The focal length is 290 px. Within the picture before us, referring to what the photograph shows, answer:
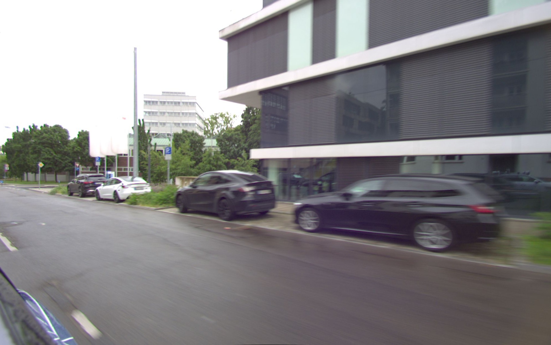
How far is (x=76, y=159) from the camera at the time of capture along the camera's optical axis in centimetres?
6357

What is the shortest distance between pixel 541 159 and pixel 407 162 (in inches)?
787

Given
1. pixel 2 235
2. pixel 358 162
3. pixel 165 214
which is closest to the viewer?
pixel 2 235

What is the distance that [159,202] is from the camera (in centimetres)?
1337

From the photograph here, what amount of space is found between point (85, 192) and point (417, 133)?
21037 millimetres

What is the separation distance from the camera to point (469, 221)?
517cm

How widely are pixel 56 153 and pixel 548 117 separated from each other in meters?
76.0

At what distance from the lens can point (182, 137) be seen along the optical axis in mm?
57552

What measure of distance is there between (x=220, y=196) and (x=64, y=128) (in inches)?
2850

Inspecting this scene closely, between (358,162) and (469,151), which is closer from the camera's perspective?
(469,151)

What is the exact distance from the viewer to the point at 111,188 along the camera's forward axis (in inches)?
645

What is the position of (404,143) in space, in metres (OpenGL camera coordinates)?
(4.80, 1.00, -10.34)

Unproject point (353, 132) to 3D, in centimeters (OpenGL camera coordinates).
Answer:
(344, 156, -1197)

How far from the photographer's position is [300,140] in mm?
13794

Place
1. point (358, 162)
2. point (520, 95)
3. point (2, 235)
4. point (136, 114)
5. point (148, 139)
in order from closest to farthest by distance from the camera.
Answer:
point (2, 235) < point (520, 95) < point (358, 162) < point (136, 114) < point (148, 139)

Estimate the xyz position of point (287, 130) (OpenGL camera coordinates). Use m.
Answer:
(0.83, 2.02, -14.37)

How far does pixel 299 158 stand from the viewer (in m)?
14.8

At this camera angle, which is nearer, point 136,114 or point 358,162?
point 358,162

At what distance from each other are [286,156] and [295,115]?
2013 millimetres

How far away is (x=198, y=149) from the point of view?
64737mm

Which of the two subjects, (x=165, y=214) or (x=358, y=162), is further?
(x=358, y=162)

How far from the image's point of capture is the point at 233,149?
56.2m

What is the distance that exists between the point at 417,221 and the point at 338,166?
7.08 m
